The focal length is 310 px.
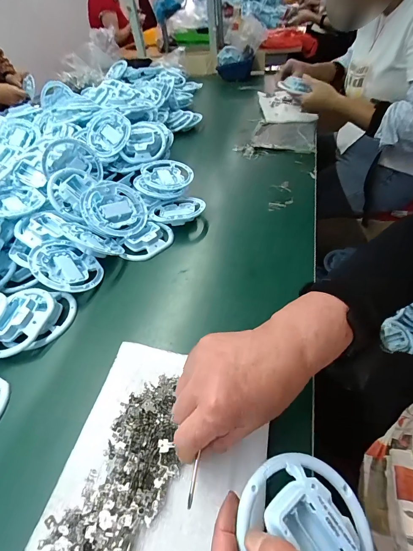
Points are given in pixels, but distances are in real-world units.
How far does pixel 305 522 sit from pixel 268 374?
0.106 metres

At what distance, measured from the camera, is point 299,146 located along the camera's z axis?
0.759 m

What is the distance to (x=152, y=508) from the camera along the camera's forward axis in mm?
260

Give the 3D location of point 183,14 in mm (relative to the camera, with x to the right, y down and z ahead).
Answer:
(-119, -1352, 1585)

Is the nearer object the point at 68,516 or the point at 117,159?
the point at 68,516

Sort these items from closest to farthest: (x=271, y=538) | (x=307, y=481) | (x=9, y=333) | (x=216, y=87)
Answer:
(x=271, y=538) < (x=307, y=481) < (x=9, y=333) < (x=216, y=87)

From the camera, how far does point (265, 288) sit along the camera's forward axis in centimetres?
47.5

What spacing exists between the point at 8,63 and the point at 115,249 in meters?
1.564

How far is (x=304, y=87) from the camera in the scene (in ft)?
2.524

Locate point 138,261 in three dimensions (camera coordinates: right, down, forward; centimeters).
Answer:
(-11.6, -2.3, 52.2)

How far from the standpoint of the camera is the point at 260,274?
1.617 ft

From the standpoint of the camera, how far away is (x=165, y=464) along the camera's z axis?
279mm

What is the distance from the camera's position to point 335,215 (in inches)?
36.31

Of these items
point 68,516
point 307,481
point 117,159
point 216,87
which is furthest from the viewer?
point 216,87

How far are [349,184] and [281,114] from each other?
279mm

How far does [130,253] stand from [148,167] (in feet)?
0.703

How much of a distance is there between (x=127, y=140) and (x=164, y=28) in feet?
5.094

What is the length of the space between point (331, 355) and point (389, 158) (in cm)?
73.8

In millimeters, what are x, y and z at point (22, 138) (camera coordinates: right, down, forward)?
(-492, -364, 815)

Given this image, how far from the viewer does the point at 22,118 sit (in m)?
0.862

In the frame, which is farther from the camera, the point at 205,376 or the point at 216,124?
the point at 216,124

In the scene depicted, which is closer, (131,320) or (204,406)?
(204,406)

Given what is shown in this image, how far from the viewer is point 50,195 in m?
0.550
